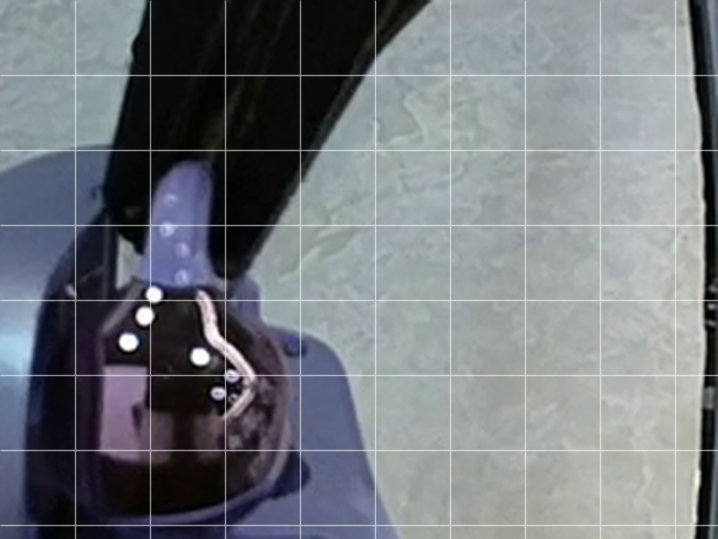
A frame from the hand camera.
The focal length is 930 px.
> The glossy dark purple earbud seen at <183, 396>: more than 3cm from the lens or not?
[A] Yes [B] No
[A]
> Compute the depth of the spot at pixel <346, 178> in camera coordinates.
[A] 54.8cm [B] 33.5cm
[A]
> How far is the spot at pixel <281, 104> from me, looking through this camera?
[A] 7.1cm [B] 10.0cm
[A]
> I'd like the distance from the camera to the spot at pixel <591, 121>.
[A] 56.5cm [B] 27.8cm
[A]
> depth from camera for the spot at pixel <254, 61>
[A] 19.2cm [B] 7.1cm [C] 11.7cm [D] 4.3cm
[B]
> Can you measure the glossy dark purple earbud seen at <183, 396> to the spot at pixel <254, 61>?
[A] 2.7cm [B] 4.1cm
[A]
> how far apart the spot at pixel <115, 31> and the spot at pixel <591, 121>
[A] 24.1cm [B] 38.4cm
[B]
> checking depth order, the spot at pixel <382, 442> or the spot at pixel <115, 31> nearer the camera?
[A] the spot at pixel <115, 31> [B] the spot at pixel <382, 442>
[B]
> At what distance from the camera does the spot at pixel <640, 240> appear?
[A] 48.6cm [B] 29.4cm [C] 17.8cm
[A]
